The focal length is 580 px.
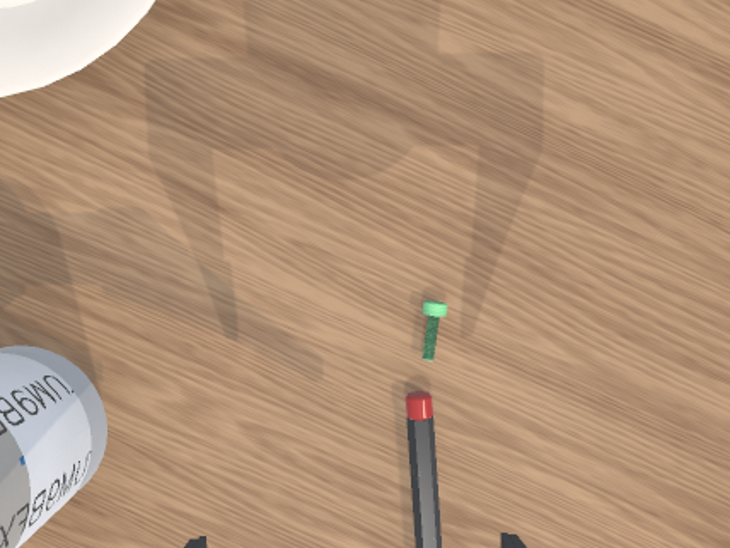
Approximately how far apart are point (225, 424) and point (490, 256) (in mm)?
128

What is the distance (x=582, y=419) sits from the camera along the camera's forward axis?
0.784 ft

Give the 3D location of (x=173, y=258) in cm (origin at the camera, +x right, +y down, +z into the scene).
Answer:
(-7.8, -0.6, 23.0)

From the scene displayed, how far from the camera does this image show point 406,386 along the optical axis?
9.29 inches

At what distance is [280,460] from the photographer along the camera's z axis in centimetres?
23.7

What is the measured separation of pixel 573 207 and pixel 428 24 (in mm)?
91

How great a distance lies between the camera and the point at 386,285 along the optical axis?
23.3 cm

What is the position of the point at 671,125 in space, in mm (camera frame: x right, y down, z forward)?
(119, -58, 231)

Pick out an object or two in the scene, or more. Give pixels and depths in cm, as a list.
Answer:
- pencil [425,494]: 22.9 cm
- bolt [432,326]: 22.8 cm

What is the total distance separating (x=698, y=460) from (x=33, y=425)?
0.255 m

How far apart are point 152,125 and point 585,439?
21.6 centimetres

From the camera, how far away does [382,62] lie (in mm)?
227

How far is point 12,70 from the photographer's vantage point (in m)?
0.206

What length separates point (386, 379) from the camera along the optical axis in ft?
0.773

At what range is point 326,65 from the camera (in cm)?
22.6
